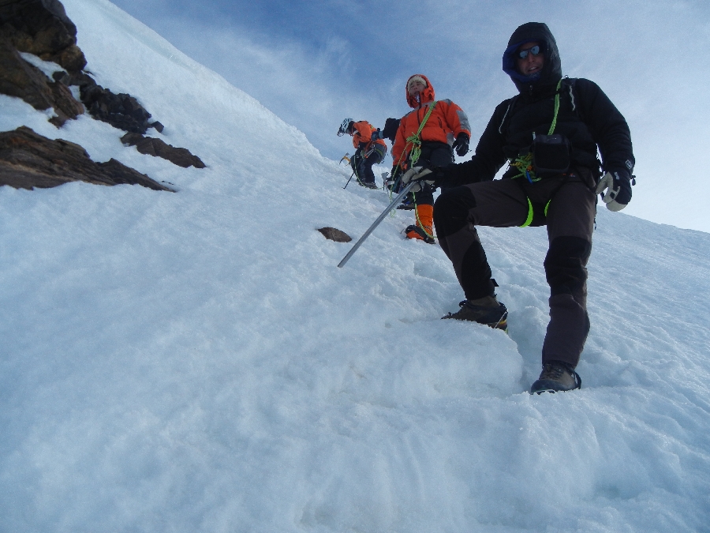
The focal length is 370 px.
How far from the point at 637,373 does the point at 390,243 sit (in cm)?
263

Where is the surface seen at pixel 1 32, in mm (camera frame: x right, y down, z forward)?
(-5456, -3609, 5777)

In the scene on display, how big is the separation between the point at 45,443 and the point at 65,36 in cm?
819

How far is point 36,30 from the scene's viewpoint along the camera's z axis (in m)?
6.38

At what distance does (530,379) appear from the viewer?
212 cm

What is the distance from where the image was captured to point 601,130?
2.61 metres

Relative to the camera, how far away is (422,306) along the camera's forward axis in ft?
9.29

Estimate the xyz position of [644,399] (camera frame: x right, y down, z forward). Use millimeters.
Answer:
(1368, 629, 1764)

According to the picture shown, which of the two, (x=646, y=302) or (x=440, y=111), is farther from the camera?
(x=440, y=111)

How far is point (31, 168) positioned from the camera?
3.06m

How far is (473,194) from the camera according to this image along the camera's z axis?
274 cm

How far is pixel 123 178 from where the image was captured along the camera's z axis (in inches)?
147

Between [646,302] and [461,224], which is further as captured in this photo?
[646,302]

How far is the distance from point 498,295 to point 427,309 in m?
0.73

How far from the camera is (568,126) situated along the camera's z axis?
2.62 meters

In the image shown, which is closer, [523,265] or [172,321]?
[172,321]

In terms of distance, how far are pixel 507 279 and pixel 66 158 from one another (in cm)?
449

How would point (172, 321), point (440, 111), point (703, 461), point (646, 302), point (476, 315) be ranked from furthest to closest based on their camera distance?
1. point (440, 111)
2. point (646, 302)
3. point (476, 315)
4. point (172, 321)
5. point (703, 461)

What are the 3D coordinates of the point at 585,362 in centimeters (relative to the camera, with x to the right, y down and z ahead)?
(139, 58, 225)

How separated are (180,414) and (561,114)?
3.00 m

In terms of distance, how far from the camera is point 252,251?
2.95 m

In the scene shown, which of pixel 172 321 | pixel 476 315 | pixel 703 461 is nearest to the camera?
pixel 703 461

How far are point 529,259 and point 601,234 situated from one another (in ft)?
18.5
